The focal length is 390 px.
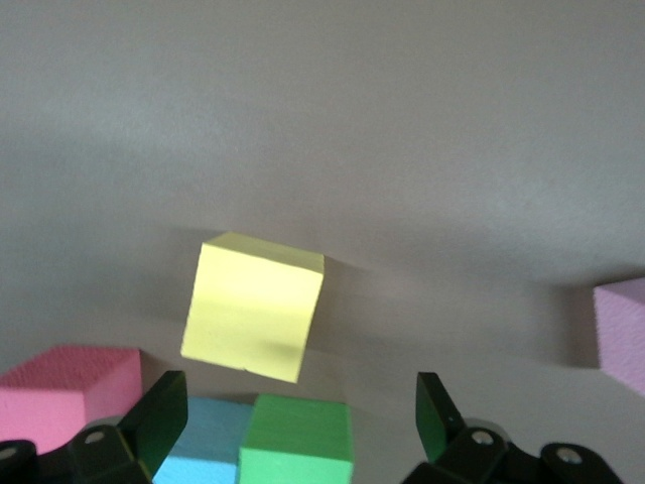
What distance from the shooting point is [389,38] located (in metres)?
0.236

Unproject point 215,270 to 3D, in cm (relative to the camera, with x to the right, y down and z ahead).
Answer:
(-5.5, 1.2, 19.5)

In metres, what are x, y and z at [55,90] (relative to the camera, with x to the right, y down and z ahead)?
(-0.167, -0.097, 0.240)

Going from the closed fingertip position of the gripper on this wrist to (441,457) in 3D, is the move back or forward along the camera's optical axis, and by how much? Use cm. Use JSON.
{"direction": "back", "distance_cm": 7.0}

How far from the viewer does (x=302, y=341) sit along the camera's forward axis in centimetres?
20.1

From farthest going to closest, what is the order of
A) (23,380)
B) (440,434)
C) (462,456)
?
1. (23,380)
2. (440,434)
3. (462,456)

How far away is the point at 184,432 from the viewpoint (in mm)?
234

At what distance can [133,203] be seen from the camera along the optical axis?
250 millimetres

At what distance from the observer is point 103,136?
244 mm

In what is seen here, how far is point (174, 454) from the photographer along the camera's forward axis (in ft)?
0.704

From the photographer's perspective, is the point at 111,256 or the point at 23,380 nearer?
the point at 23,380

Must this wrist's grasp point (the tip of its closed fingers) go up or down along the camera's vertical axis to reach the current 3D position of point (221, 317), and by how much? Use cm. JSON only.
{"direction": "up", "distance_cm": 2.6}

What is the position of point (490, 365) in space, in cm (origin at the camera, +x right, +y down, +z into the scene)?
(11.3, 8.2, 26.6)

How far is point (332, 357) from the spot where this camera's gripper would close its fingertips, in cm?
10.3

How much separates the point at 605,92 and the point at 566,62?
31mm

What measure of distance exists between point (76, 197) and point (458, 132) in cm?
24.7

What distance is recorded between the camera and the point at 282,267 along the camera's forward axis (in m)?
0.196

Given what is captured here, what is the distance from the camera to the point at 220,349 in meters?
0.201

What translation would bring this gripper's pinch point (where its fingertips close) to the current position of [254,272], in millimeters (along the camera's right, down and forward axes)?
(-25, -49, 31)

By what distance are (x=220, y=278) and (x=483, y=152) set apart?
177 millimetres

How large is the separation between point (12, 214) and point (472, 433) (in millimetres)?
292

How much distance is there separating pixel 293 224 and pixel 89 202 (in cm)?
13.3

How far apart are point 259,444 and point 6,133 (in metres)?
0.246

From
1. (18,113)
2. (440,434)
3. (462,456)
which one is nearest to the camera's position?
(462,456)

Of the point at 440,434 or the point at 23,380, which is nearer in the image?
the point at 440,434

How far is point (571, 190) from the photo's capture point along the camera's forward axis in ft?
0.818
